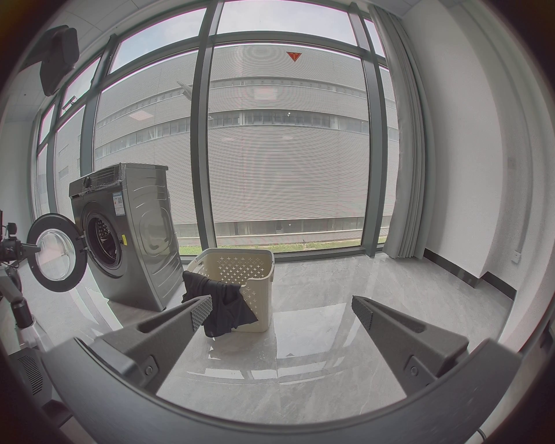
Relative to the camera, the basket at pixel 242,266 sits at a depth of 790 millimeters.
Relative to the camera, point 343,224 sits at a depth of 1359 millimeters.
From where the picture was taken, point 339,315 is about 713 millimeters away.
